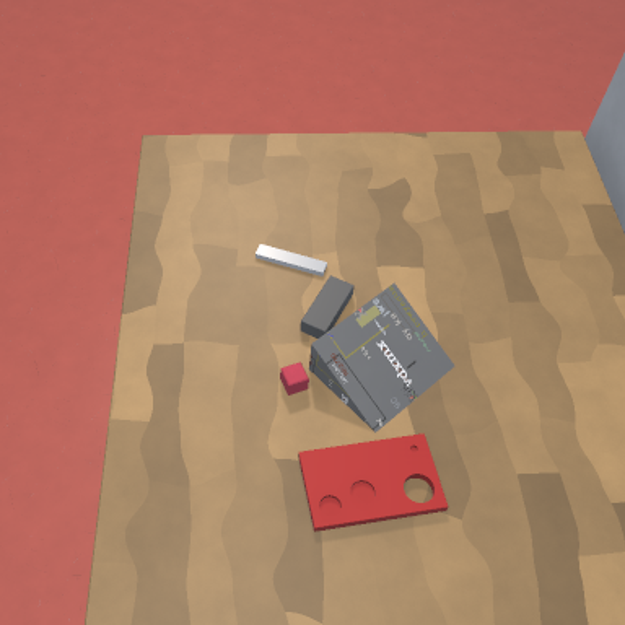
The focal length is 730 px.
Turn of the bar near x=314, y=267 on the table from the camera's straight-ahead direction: 77 deg
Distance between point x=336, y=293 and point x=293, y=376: 143 millimeters
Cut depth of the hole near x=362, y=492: 5 millimeters
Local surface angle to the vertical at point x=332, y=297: 89 deg
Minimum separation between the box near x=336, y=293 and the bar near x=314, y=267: 18 millimeters
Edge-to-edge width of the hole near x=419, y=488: 35 millimeters
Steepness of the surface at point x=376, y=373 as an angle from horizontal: 26 deg
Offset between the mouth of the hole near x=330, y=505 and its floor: 6 millimeters
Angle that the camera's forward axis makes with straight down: 36 deg
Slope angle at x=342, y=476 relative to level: 0 deg
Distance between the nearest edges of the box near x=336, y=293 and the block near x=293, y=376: 57 millimeters
